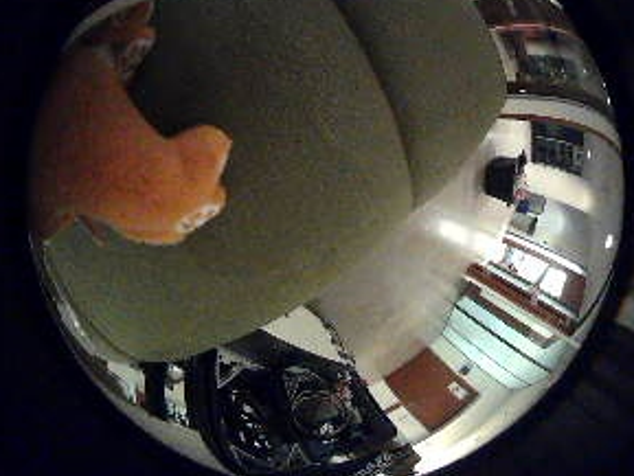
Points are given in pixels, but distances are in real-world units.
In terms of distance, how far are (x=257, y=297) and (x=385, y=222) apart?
0.419 ft

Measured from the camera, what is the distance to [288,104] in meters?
0.07

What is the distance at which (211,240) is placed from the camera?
98mm

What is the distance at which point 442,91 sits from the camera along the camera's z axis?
0.311 ft

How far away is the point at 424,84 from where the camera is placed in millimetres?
87

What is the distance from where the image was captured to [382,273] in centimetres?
96.6

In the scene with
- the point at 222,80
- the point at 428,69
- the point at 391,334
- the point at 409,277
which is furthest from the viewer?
the point at 391,334

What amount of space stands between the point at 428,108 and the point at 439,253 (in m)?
1.41

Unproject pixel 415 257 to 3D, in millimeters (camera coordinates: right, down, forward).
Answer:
(662, 164, 1035)

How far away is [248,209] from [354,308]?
42.98 inches

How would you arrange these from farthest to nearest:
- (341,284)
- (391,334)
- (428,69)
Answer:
1. (391,334)
2. (341,284)
3. (428,69)

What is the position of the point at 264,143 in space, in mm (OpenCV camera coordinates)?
(-31, -52, 80)

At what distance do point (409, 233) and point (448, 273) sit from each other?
1106mm

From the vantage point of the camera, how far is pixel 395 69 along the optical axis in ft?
0.24

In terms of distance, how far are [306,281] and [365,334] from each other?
1.49m

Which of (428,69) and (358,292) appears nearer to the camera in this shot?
(428,69)

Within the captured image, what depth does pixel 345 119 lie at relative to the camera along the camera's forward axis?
0.285 ft

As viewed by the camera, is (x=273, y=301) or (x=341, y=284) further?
(x=341, y=284)

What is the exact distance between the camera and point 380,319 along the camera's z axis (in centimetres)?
127.8

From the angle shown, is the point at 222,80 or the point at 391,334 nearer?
the point at 222,80

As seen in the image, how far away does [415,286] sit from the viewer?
124.0 cm

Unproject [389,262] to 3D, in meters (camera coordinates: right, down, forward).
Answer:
(0.420, 0.157, 0.939)

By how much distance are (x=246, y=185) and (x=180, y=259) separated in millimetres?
73
